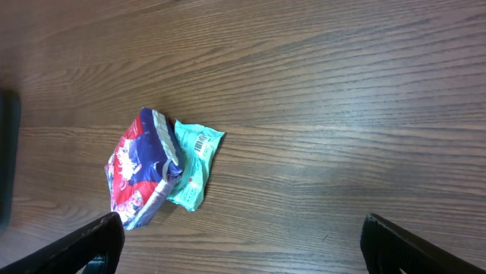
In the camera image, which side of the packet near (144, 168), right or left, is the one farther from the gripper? left
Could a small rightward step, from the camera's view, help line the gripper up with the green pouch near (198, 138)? no
